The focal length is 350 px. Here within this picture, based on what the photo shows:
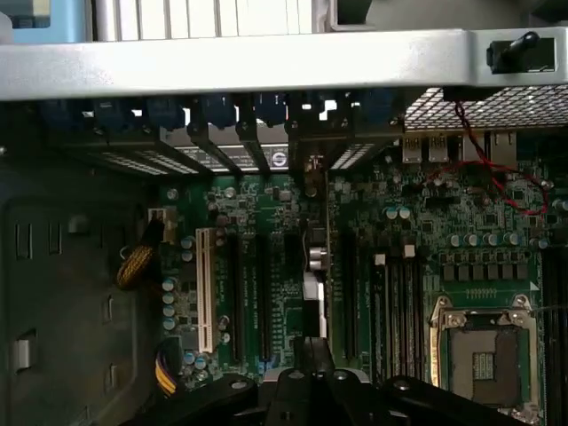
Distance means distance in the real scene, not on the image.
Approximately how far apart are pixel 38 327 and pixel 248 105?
124mm

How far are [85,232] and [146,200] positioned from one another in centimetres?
7.5

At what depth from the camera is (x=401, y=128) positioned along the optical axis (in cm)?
14.4

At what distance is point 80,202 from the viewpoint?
172 millimetres

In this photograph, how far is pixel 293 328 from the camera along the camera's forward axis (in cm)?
25.2

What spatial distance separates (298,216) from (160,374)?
0.138 meters

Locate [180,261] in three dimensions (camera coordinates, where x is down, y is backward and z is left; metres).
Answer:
(0.032, -0.253, 0.074)

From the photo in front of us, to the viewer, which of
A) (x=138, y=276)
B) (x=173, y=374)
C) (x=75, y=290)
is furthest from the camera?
(x=173, y=374)

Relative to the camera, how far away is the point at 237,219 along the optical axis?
0.833ft

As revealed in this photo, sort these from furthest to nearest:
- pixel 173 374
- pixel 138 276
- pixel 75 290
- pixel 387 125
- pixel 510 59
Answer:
pixel 173 374
pixel 138 276
pixel 75 290
pixel 387 125
pixel 510 59

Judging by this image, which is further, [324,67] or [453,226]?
[453,226]

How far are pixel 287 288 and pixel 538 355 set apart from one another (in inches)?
7.34

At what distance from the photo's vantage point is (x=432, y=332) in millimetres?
249

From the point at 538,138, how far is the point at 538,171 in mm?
26

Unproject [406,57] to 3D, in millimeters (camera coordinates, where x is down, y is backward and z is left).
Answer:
(-47, -102, -36)

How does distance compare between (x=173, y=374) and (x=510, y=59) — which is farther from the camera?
(x=173, y=374)

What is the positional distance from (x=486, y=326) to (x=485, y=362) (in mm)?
27

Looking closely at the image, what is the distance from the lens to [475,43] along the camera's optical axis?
4.00 inches

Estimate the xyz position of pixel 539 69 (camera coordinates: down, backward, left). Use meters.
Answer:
(-0.044, -0.102, -0.076)

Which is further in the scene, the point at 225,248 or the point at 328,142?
the point at 225,248

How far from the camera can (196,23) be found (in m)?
0.275

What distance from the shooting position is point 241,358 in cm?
25.3

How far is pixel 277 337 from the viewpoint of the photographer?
0.253 meters
